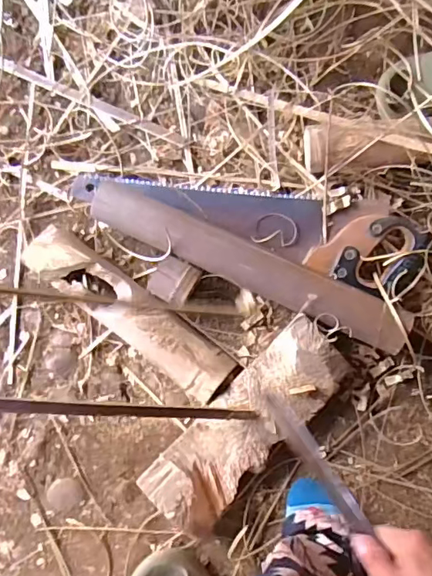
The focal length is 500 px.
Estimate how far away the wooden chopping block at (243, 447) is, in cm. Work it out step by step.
Endpoints: (331, 344), (164, 517)
Actual size ≈ 30.8 cm
Apparent size = √((331 - 164)² + (517 - 344)²) = 240 px
Distance = focal length · actual size / apparent size = 500 · 30.8 / 240 = 64.2 cm
